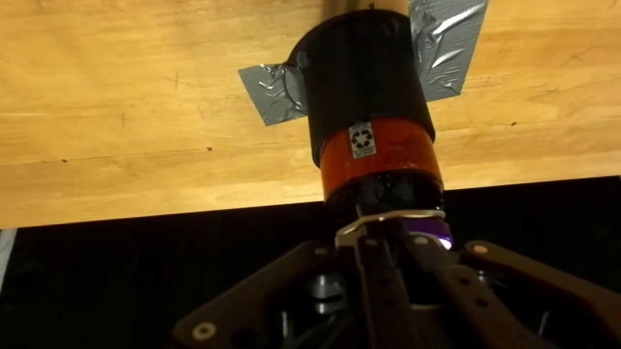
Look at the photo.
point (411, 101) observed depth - 0.195 m.
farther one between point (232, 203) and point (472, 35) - Point (232, 203).
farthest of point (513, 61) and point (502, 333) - Point (513, 61).
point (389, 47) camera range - 0.211 m.
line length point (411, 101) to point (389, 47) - 0.039 m.
